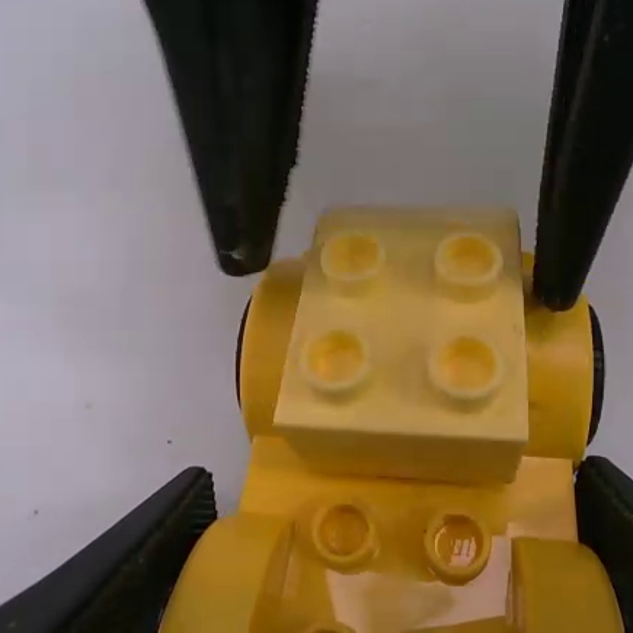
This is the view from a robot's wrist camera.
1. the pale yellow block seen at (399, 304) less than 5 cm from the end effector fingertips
Yes.
